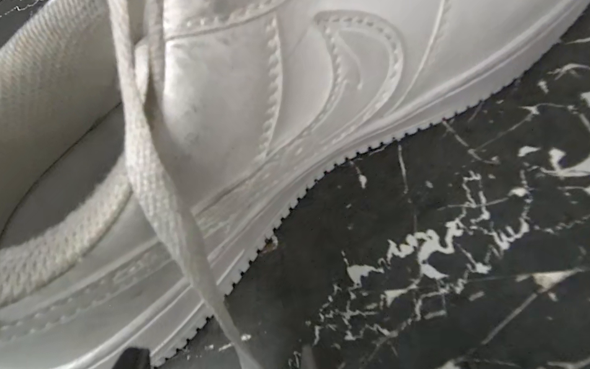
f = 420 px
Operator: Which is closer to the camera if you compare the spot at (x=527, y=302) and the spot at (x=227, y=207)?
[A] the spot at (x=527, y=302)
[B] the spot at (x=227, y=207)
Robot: B
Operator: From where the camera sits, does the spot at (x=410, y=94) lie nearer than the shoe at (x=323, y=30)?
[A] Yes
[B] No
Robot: B
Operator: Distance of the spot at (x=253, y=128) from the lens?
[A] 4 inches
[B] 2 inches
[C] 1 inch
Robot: A
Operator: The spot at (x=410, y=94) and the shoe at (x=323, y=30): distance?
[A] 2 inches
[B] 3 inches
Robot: A
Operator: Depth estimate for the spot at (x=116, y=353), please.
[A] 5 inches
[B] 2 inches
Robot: A
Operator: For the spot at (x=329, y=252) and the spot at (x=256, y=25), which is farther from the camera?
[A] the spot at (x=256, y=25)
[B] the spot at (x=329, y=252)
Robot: B
